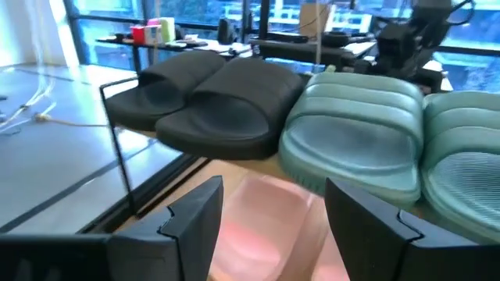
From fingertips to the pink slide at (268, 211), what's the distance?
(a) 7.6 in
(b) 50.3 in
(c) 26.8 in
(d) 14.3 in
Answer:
a
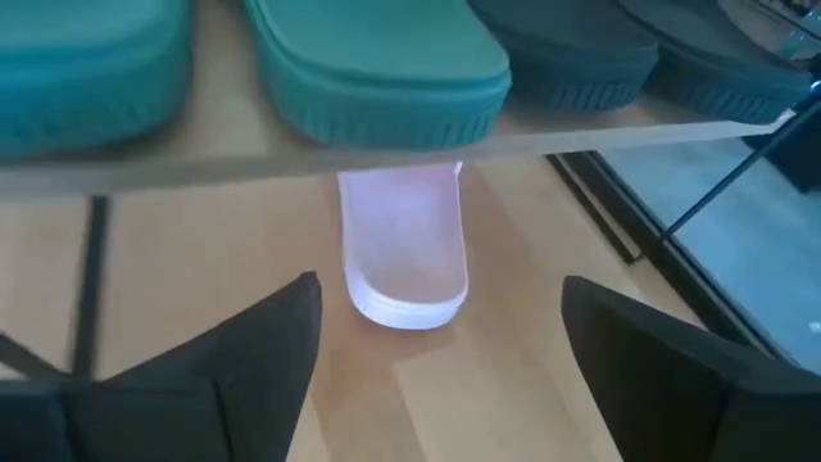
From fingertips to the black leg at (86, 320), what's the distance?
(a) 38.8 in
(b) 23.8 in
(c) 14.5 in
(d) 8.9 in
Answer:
d
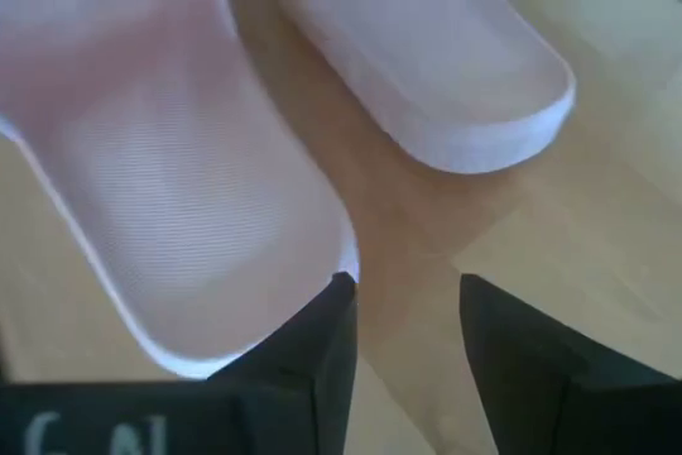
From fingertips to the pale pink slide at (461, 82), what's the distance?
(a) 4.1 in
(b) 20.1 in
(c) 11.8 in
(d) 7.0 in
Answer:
a
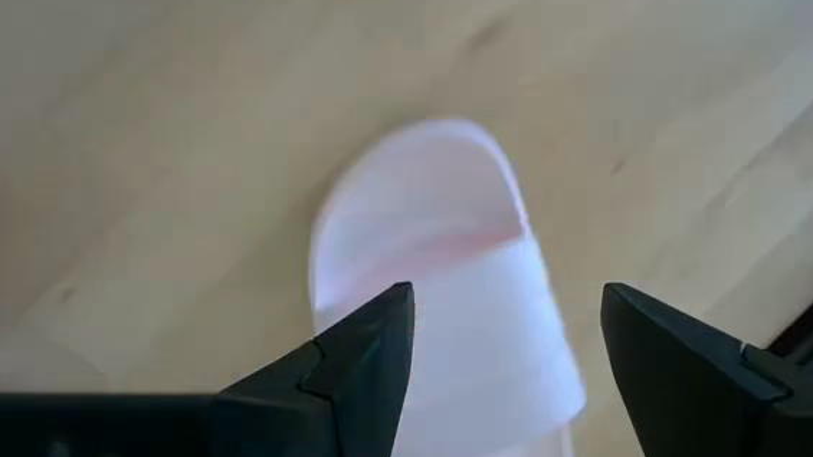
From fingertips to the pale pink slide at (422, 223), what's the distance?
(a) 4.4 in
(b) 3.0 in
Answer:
a
